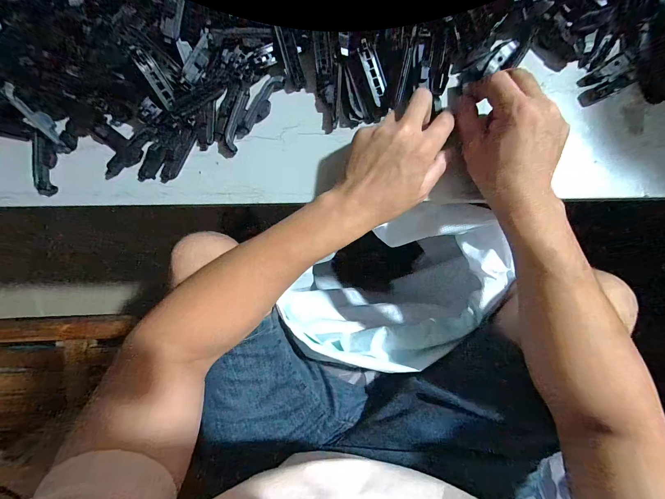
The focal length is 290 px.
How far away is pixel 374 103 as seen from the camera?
0.325 m

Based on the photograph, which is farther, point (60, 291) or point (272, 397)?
point (60, 291)

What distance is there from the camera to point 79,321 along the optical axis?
2.104 feet

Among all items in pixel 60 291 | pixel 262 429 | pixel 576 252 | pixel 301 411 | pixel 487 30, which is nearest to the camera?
pixel 576 252

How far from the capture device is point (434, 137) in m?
0.274

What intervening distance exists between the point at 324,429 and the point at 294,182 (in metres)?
0.355

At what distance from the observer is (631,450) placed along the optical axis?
9.80 inches

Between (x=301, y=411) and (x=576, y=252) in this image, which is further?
(x=301, y=411)

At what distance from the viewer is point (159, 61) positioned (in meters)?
0.311

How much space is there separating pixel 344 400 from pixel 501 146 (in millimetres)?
415

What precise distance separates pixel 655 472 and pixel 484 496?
0.174 metres

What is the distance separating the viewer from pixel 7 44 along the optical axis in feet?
0.952

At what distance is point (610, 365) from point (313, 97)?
1.333 ft

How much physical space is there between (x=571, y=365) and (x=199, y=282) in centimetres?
37.2

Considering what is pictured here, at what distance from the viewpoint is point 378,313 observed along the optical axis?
0.573 metres

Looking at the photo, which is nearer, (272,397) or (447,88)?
(447,88)

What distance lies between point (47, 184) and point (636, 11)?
0.678 m

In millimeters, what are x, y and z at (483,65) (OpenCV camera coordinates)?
(165, -202, 322)

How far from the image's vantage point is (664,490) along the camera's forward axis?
23.2cm

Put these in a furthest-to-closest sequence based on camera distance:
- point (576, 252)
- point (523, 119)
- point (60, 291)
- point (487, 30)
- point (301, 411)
point (60, 291), point (301, 411), point (487, 30), point (576, 252), point (523, 119)

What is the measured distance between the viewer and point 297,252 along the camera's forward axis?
0.282m

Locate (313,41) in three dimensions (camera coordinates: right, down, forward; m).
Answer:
(-0.020, -0.229, 0.322)

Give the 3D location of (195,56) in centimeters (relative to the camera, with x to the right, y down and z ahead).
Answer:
(-14.9, -21.0, 31.9)
